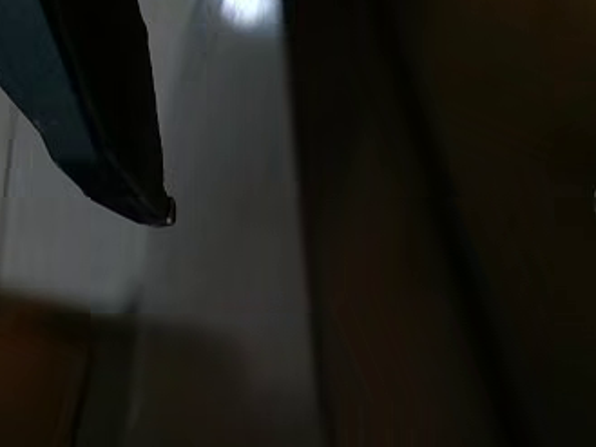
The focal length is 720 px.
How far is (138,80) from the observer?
9.3 cm

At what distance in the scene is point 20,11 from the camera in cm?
7.1

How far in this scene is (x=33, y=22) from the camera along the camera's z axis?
0.071m

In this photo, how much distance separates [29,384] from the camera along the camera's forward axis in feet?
3.029

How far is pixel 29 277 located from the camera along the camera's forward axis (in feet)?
3.579

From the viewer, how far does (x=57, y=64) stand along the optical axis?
7.4 centimetres

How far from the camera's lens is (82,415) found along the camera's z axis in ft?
2.999

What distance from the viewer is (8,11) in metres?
0.071

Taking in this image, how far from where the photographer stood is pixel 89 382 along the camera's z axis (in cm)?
96.3
